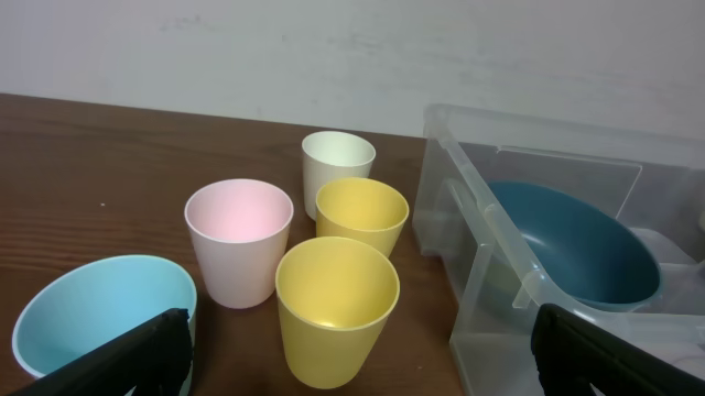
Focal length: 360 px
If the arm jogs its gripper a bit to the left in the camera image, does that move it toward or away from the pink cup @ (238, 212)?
toward

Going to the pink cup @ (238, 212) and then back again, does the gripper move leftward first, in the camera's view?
yes

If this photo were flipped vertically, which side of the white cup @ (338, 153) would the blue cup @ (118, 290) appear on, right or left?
left

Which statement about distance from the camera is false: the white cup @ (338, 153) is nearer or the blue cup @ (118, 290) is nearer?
the white cup is nearer

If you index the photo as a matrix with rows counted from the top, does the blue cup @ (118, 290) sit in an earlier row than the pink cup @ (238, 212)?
no

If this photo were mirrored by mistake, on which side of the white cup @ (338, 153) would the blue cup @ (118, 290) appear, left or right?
right

